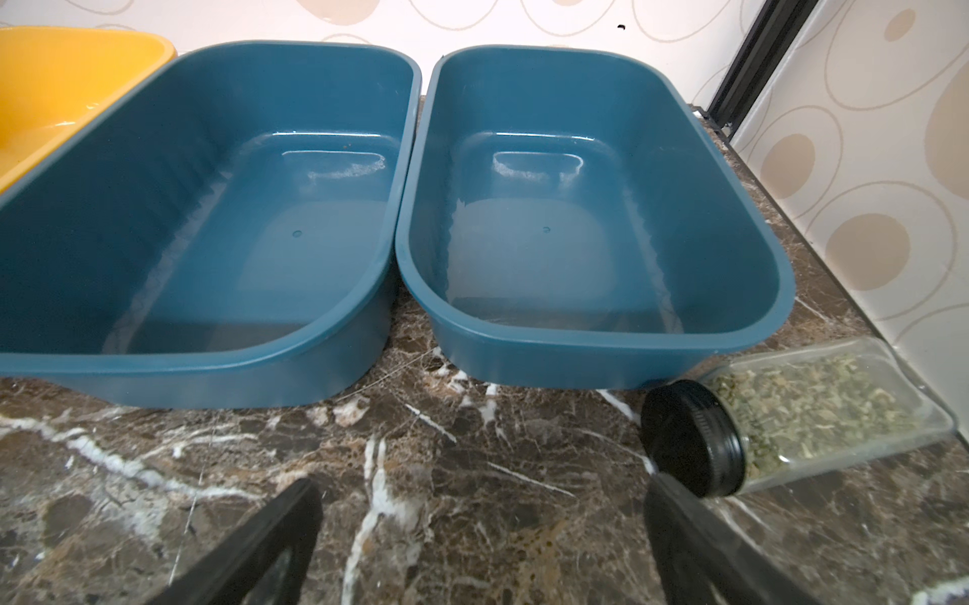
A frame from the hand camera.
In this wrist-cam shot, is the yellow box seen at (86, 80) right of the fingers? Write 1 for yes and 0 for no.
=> 0
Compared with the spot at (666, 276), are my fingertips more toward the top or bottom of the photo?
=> bottom
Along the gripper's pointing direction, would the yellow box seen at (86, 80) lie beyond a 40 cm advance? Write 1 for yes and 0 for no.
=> 0
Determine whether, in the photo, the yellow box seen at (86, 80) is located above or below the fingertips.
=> above
